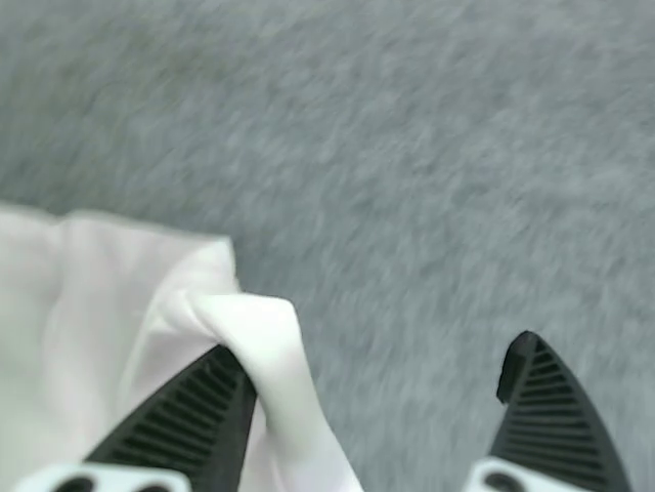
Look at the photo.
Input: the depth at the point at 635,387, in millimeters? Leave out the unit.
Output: 235
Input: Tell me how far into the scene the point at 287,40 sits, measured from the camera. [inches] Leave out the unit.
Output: 12.0
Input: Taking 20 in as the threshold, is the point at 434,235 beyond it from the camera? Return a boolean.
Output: false
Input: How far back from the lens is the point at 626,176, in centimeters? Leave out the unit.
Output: 27.5
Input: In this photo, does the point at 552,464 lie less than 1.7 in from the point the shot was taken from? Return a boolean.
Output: false
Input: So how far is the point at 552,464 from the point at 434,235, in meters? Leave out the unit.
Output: 0.185
